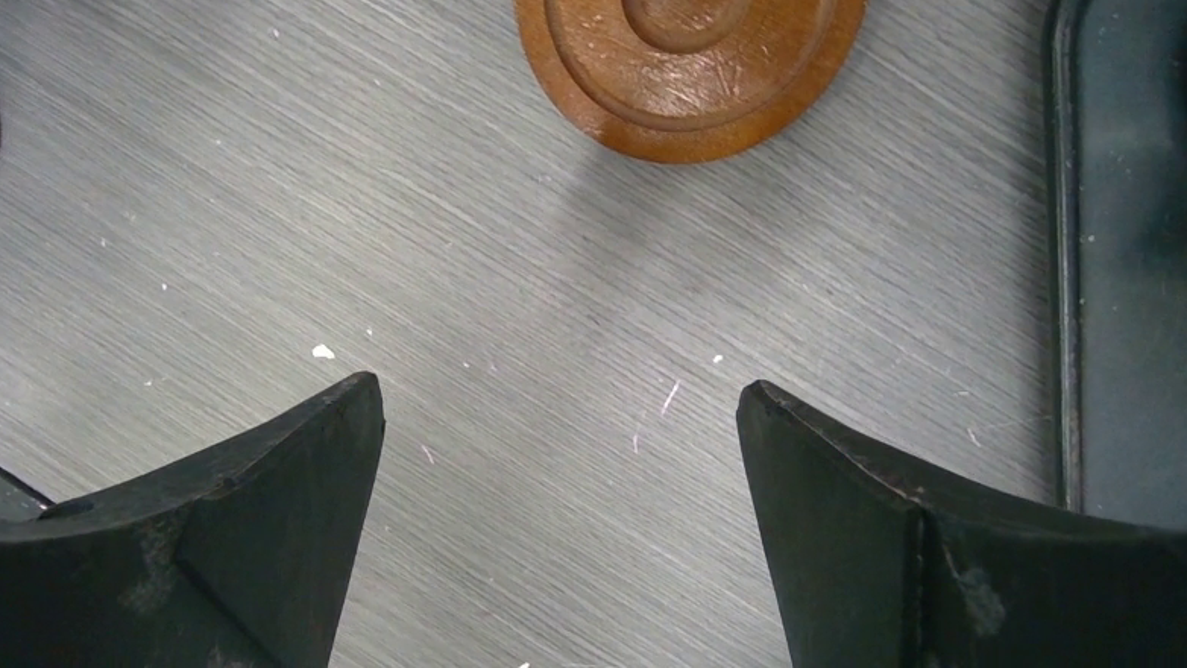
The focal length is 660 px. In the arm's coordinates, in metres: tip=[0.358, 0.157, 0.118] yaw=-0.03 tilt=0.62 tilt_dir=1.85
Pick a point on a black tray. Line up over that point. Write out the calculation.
Black tray: at (1136, 175)
Where the gripper would land: (622, 280)
Error right in the image ≈ 0.159 m
Error up in the image ≈ 0.044 m
Image right, in the arm's axes = (cos(yaw), sin(yaw)) = (cos(-0.03), sin(-0.03)) = (1.000, -0.030)
Image up, in the arm's axes = (-sin(yaw), cos(yaw)) = (0.030, 1.000)
Move = error right × image right + error up × image up = 0.159 × (1.000, -0.030) + 0.044 × (0.030, 1.000) = (0.160, 0.039) m
Target = tip + move = (0.358, 0.157) + (0.160, 0.039) = (0.518, 0.196) m
Distance to move = √(0.160² + 0.039²) = 0.165 m
Lined up to begin with (within 0.02 m)? 0.165 ≥ 0.02, so no
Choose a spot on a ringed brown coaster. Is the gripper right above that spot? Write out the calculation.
Ringed brown coaster: at (689, 34)
Where the gripper would land: (622, 280)
Error right in the image ≈ 0.021 m
Error up in the image ≈ 0.086 m
Image right, in the arm's axes = (cos(yaw), sin(yaw)) = (cos(-0.03), sin(-0.03)) = (1.000, -0.030)
Image up, in the arm's axes = (-sin(yaw), cos(yaw)) = (0.030, 1.000)
Move = error right × image right + error up × image up = 0.021 × (1.000, -0.030) + 0.086 × (0.030, 1.000) = (0.024, 0.085) m
Target = tip + move = (0.358, 0.157) + (0.024, 0.085) = (0.382, 0.242) m
Distance to move = √(0.024² + 0.085²) = 0.088 m
Lined up (within 0.02 m)? 0.088 ≥ 0.02, so no
